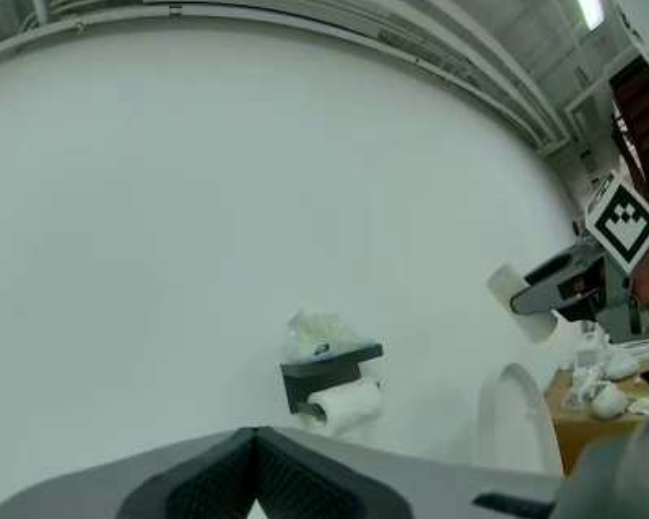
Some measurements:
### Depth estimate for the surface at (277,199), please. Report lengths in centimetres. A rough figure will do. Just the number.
56

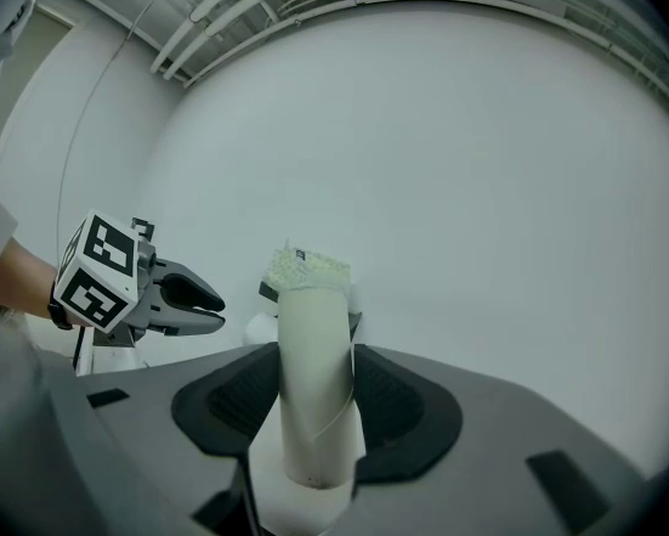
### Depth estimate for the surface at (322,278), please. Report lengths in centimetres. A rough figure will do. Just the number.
30

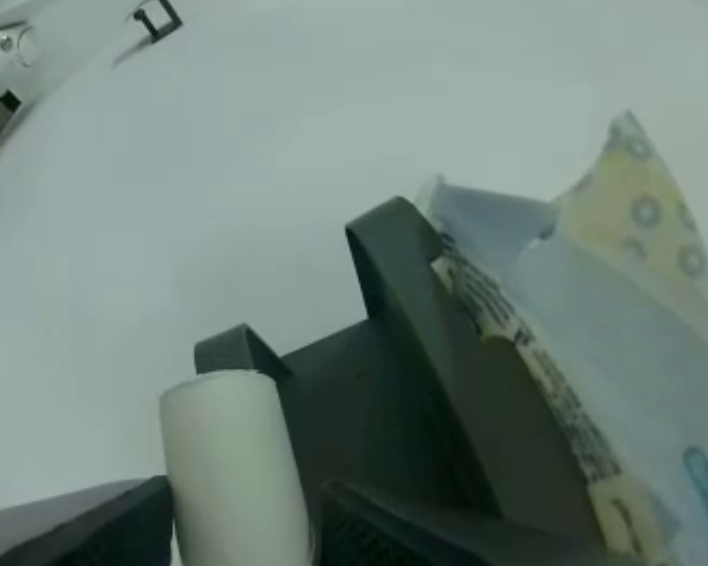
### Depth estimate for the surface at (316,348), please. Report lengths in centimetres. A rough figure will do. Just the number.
19

